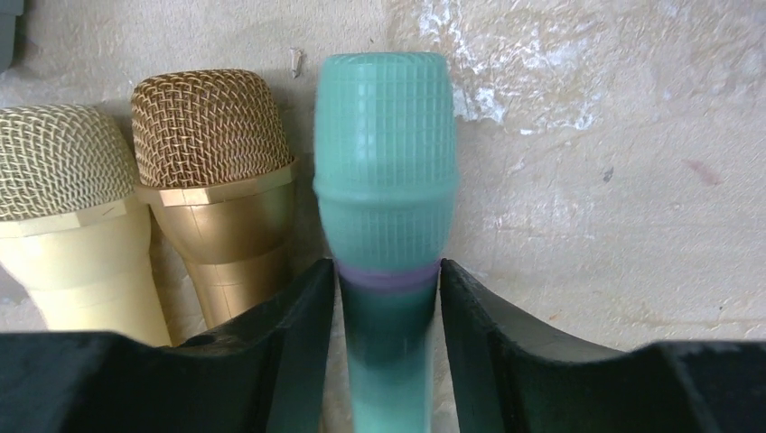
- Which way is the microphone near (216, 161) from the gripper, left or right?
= left
